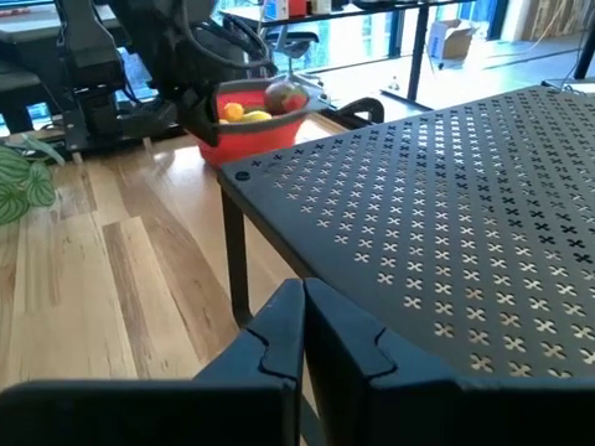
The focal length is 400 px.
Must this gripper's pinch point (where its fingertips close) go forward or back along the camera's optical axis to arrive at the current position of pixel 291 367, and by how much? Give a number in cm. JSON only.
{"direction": "back", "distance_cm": 4.9}

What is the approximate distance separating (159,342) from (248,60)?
30.2 centimetres

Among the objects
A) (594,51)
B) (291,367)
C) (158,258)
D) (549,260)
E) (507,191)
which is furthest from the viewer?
(594,51)

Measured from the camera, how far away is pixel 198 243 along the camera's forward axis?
0.419m

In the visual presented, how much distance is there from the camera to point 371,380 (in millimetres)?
58

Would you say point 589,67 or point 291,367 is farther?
point 589,67

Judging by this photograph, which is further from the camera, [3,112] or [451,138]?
[3,112]

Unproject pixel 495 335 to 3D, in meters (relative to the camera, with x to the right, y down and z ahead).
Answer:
(0.067, 0.038, 0.142)

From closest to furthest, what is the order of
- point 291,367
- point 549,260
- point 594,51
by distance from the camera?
point 291,367 < point 549,260 < point 594,51

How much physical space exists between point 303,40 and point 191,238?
10.601 ft

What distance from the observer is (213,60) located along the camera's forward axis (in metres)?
0.402

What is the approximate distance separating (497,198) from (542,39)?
19.257 feet

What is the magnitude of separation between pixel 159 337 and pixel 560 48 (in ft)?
18.346

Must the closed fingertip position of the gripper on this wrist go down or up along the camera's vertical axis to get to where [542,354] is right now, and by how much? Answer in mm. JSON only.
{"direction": "down", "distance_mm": 25}

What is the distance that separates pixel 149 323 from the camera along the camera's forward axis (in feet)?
1.068

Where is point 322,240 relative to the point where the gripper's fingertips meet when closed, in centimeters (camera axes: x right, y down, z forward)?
(0.9, -1.0, 8.0)

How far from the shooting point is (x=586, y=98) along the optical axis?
34.9 centimetres

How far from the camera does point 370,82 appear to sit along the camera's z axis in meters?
3.775

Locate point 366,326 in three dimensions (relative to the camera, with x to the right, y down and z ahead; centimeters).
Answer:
(1.3, 1.9, 7.7)

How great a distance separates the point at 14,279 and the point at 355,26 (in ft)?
13.106

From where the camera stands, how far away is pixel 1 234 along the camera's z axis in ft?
1.429

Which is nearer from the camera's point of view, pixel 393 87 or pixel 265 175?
pixel 265 175

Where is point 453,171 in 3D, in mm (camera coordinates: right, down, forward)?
(92, -31, 246)

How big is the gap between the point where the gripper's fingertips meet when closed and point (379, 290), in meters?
0.060

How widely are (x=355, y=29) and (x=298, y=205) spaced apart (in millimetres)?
4055

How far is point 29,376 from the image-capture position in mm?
283

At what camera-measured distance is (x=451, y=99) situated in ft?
11.043
